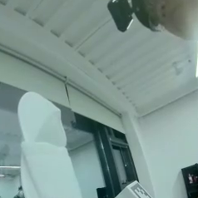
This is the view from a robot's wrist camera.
The point at 138,118 and the point at 72,102 differ in depth, and the closer of them is the point at 72,102.
The z-distance from the camera to the point at 118,157 is 2.3 m.
The distance from the camera to the point at 149,135 is 3.3 m.
The point at 88,122 appears at a camera distance of 2.1 m.
The direct distance between the point at 118,157 and the point at 138,118 works out to 1.6 m.
In this image, the depth of the point at 170,114 is roughly 3.4 m.
